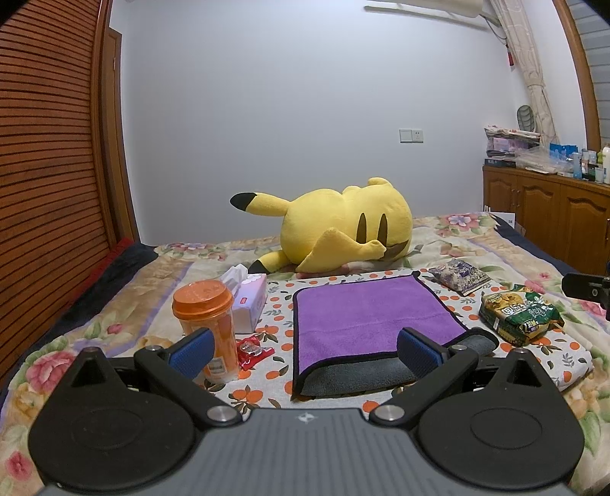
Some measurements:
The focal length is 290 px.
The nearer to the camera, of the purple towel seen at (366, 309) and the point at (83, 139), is the purple towel seen at (366, 309).
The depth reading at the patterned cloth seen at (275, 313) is 56.5 cm.
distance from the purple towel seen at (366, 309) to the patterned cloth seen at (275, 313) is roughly 18.2 cm
